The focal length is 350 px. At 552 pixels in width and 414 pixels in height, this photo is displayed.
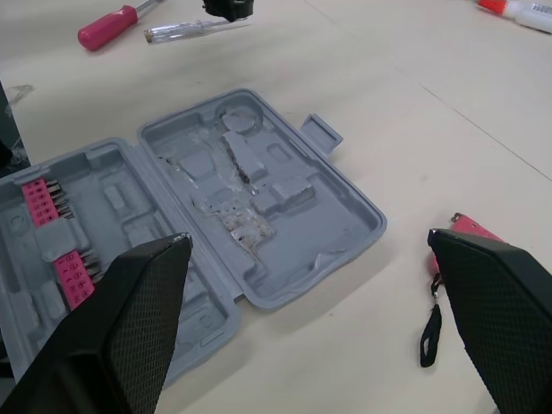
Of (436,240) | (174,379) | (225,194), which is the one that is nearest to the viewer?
(436,240)

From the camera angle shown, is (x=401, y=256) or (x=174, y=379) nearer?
(x=174, y=379)

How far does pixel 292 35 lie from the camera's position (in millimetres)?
451

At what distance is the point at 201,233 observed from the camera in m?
0.25

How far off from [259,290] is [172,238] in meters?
0.15

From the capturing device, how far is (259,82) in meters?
0.39

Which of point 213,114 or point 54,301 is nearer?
point 54,301

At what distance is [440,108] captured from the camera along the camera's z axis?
377mm

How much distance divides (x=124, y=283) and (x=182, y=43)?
427mm

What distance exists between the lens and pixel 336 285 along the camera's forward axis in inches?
9.70

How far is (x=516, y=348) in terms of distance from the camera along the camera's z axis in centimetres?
6.6

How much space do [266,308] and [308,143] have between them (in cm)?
14.8

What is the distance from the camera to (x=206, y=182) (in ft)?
0.95

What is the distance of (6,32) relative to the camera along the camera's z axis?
42.2 cm

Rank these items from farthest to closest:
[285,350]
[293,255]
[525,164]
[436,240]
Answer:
[525,164] → [293,255] → [285,350] → [436,240]

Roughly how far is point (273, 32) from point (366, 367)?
0.41m

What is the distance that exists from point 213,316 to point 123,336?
164 millimetres

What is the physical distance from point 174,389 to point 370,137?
10.67 inches

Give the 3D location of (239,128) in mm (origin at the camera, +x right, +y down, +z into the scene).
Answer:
(-34, -73, 325)

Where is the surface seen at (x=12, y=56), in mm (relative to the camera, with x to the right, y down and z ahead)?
(-297, -170, 395)

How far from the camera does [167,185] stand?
0.28 m

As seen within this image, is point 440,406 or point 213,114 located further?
point 213,114

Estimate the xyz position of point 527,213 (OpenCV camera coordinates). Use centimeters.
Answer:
(21.5, 0.5, 29.7)
